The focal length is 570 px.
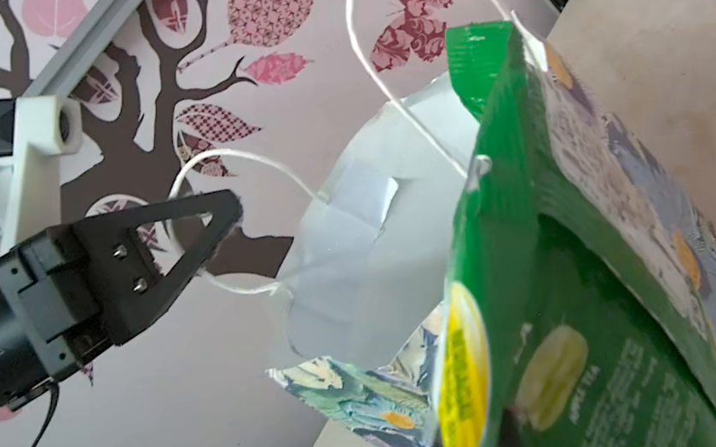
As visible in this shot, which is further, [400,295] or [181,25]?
[181,25]

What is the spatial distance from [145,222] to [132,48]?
0.369m

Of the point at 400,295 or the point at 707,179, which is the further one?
the point at 707,179

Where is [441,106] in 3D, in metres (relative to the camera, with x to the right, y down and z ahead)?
(0.053, -0.070, 0.355)

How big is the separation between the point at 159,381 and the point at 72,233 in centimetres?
44.3

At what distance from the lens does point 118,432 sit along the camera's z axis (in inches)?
29.83

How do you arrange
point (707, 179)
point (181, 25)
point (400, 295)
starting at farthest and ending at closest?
point (181, 25) → point (707, 179) → point (400, 295)

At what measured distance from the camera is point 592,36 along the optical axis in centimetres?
67.2

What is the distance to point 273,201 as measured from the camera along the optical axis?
756mm

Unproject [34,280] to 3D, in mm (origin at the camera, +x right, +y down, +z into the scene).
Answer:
(-154, 21, 334)

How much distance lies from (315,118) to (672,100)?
0.431m

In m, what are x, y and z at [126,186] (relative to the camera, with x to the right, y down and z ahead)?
(-0.243, -0.048, 0.697)

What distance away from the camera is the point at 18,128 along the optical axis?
1.176 ft

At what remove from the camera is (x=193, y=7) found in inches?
26.36

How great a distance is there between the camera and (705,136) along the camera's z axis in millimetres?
467

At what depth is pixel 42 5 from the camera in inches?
24.63

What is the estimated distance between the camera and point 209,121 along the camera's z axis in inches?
27.86

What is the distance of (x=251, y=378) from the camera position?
0.799 metres

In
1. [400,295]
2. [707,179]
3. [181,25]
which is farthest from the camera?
[181,25]

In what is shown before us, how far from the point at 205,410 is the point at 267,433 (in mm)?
85

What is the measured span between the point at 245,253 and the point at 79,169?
197 mm

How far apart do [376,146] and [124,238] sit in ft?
0.498
